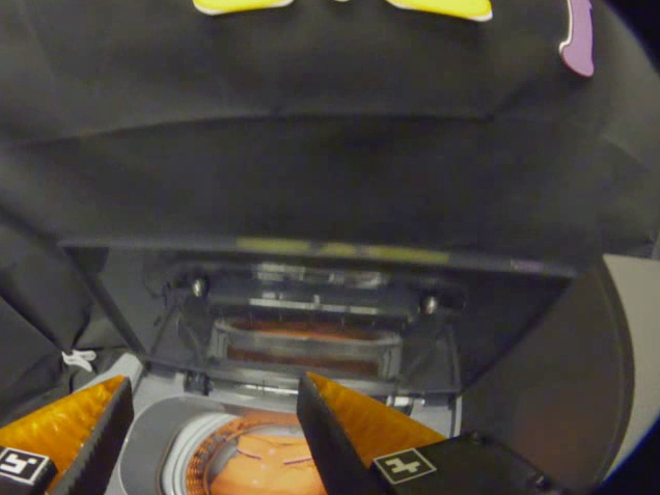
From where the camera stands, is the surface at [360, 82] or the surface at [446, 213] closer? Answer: From the camera's viewpoint, the closer of the surface at [360, 82] and the surface at [446, 213] is the surface at [360, 82].
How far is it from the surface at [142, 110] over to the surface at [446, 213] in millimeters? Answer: The Euclidean distance from the surface at [142, 110] to the surface at [446, 213] measures 509 millimetres.
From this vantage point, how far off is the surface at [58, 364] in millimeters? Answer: Measured from the camera, the surface at [58, 364] is 887 millimetres away.
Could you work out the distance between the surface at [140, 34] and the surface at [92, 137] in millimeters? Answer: The surface at [140, 34] and the surface at [92, 137] sit about 213 millimetres from each other.
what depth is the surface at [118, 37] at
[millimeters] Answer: In this image, the depth of the surface at [118, 37] is roughly 282 millimetres.
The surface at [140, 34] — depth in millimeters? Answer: Measured from the camera, the surface at [140, 34] is 286 millimetres away.
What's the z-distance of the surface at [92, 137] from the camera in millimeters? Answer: Along the camera's viewing axis, the surface at [92, 137] is 395 millimetres out.
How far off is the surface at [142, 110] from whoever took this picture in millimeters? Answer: The surface at [142, 110] appears at a camera distance of 376 millimetres.
